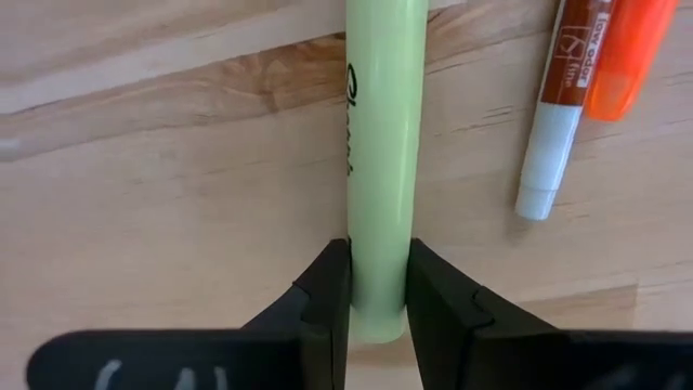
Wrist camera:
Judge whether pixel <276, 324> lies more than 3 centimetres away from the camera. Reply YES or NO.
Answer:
YES
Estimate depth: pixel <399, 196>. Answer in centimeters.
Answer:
8.6 centimetres
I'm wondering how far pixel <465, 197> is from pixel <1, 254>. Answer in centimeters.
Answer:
14.9 centimetres
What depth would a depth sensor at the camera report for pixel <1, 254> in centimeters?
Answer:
11.3 centimetres
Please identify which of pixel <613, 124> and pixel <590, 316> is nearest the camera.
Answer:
pixel <613, 124>
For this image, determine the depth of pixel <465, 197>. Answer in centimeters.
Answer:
10.6 centimetres
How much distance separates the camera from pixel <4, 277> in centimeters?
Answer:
11.7 centimetres
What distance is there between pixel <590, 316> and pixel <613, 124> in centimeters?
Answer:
7.2 centimetres
